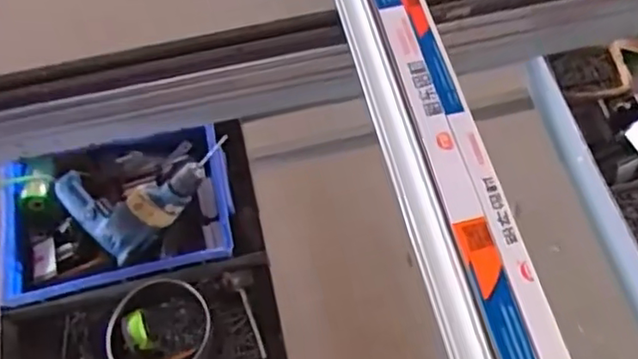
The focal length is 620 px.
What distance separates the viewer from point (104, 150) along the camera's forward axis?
1.011m

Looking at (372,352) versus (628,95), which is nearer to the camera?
(628,95)

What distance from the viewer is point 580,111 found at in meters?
1.027

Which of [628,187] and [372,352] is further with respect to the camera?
[372,352]

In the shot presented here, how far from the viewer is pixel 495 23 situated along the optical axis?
0.783 meters

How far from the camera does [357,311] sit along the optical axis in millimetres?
1390

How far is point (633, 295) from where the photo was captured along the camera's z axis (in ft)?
2.973

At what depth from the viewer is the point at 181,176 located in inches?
35.30

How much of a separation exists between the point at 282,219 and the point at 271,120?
27.5 centimetres

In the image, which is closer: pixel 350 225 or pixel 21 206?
pixel 21 206

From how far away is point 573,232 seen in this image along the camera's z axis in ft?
4.588

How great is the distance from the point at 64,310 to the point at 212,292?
0.225 meters

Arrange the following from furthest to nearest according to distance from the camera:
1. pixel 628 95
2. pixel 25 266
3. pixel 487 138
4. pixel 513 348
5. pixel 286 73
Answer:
1. pixel 487 138
2. pixel 628 95
3. pixel 25 266
4. pixel 286 73
5. pixel 513 348

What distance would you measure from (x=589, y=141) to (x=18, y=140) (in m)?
0.860

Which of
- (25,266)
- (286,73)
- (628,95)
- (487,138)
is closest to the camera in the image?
(286,73)

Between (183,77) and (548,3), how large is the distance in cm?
45.9

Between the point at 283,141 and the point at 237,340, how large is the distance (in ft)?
1.355

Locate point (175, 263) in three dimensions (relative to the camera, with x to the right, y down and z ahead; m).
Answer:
(-0.208, 0.121, 0.889)

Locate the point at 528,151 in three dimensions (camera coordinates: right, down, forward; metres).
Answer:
(0.446, -0.058, 1.315)

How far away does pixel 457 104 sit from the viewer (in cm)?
56.4

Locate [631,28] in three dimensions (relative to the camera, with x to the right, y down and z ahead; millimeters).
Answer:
(433, -208, 860)

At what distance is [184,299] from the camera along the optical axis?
93.6cm

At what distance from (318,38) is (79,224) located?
0.478m
